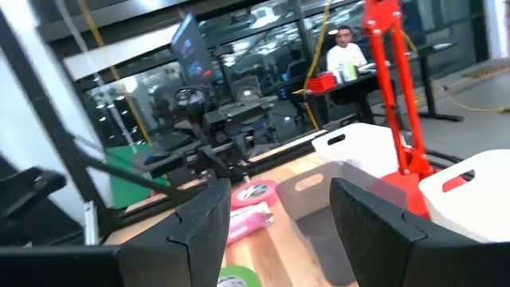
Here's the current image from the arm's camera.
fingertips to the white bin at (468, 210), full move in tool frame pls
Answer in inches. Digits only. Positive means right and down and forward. (10.7, 5.9, 7.8)
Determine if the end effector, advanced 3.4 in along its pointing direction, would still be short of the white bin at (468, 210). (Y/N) Y
